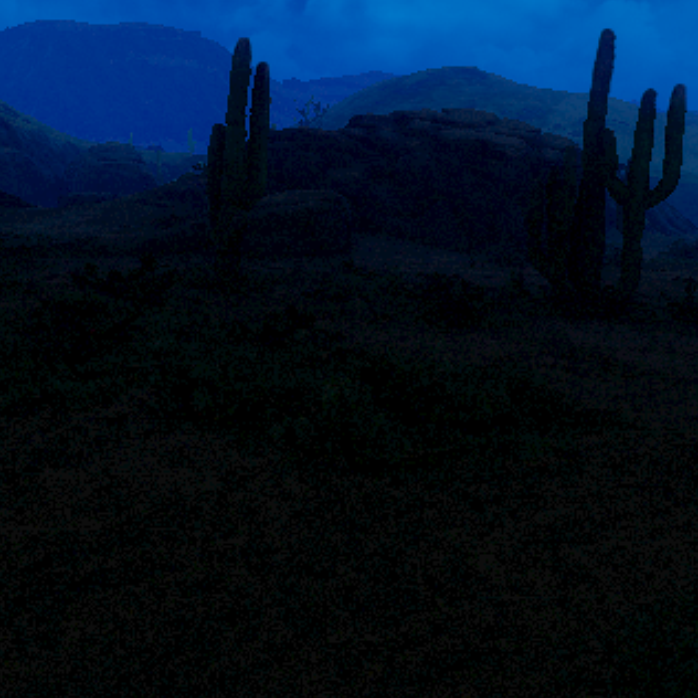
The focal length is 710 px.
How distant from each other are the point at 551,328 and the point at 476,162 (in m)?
14.4

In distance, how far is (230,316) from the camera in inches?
313

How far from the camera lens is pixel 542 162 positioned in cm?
2175

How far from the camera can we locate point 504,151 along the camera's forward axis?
21475 millimetres

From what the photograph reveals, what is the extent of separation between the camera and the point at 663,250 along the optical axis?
90.1 feet

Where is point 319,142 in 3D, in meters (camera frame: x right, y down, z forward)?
(-1.03, -6.93, 23.57)

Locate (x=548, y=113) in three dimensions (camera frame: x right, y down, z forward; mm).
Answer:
(21708, -25698, 78021)

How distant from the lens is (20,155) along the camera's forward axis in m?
44.0

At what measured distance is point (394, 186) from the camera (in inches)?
879

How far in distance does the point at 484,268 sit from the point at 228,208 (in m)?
7.47

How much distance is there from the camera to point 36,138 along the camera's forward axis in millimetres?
51434

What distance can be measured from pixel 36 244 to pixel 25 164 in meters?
34.5

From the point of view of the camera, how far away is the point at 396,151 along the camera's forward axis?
76.9 feet

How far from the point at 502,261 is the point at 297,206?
535cm

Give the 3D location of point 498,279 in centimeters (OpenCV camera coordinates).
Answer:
(283, -133, 1367)

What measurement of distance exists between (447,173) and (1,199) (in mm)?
16447

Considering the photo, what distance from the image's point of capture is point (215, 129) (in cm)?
1038
